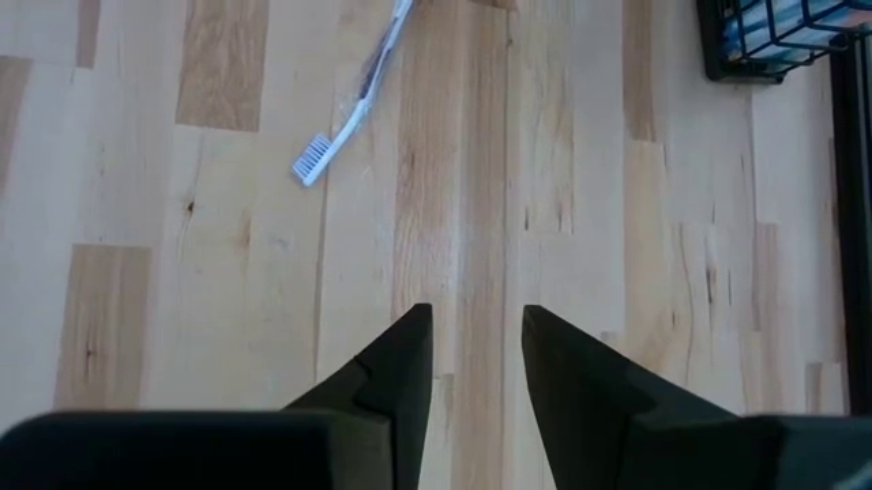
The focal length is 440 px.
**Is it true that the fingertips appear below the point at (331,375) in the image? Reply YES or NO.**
NO

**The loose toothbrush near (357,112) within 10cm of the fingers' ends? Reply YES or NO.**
NO

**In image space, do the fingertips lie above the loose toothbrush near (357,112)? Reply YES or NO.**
NO

